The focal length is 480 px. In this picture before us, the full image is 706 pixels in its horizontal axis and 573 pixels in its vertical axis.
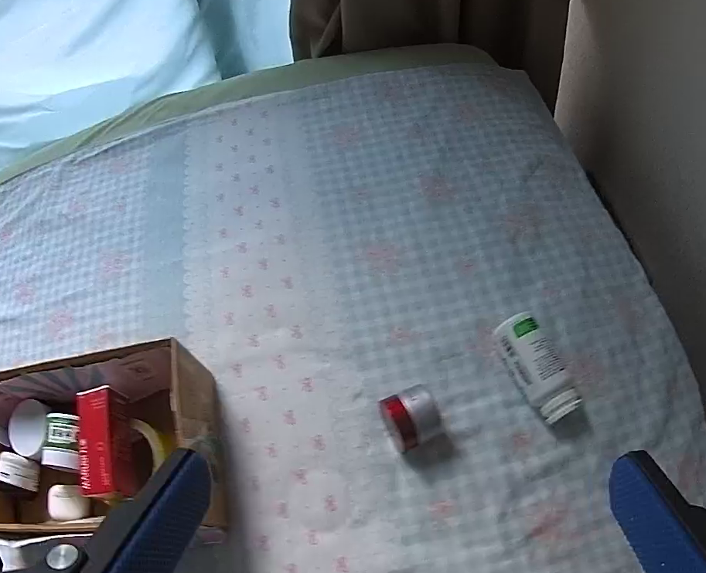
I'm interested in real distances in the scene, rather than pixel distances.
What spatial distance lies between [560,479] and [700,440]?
0.172 metres

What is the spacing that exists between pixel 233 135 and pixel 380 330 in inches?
15.38

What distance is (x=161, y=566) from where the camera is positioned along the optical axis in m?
0.080

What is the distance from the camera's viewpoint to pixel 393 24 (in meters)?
0.747

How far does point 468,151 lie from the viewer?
1.974 ft

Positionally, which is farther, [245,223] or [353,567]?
[245,223]

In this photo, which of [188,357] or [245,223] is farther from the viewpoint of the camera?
[245,223]

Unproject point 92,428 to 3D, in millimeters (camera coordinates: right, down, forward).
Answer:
(-254, 130, 392)

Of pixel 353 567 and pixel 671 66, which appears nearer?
pixel 353 567

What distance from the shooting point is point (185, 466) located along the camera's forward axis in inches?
3.91

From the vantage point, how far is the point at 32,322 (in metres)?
0.560

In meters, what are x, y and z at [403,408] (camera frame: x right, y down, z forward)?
(0.043, 0.106, 0.404)

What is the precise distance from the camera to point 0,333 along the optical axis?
56.1cm

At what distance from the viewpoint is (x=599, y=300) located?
47.3 cm

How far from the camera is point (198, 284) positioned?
550mm

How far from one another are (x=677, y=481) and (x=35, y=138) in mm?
1447

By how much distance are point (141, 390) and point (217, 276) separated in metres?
0.162
